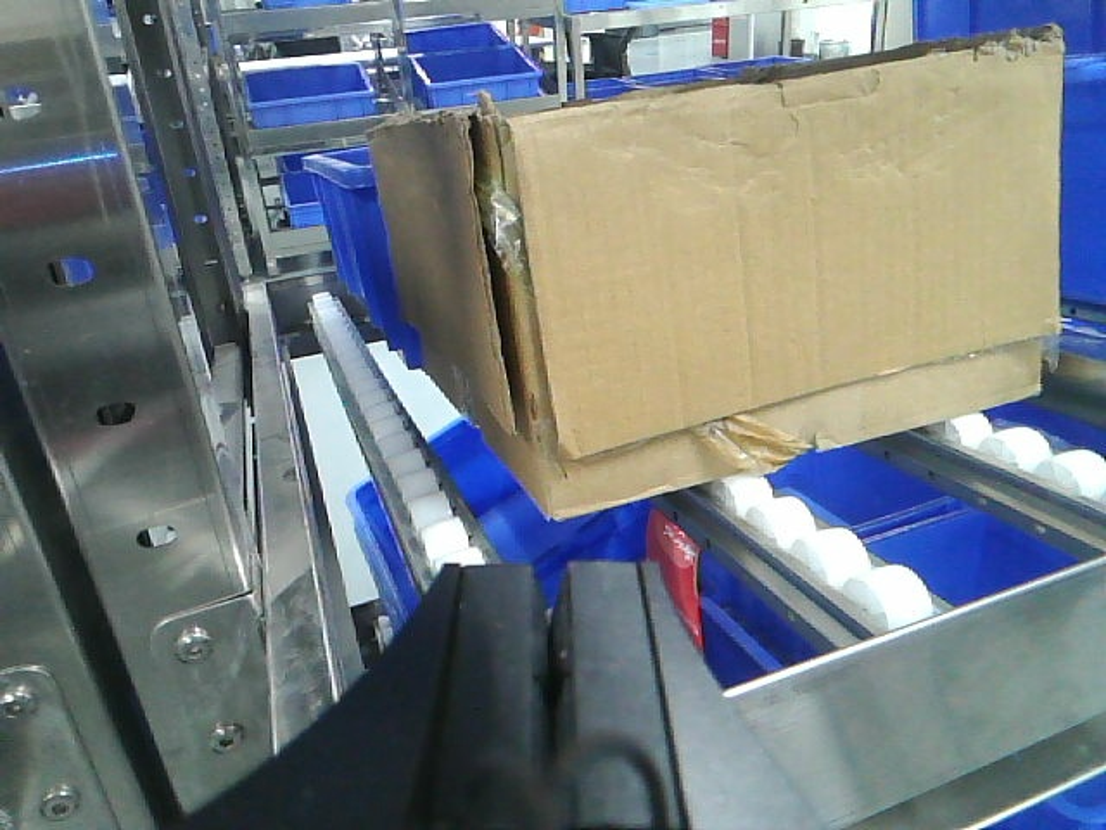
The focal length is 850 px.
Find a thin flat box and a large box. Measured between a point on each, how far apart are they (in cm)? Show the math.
Thin flat box: pixel (797, 448), depth ≈ 43.8 cm
Large box: pixel (778, 242), depth ≈ 40.5 cm
Offset across the image ≈ 10.2 cm
Depth offset = 43.8 - 40.5 = 3.3 cm
Distance = √(offset across the image² + depth offset²) = √(10.2² + 3.3²) = 10.7 cm
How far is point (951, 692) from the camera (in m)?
0.29
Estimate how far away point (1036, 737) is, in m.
0.31
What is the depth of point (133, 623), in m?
0.30
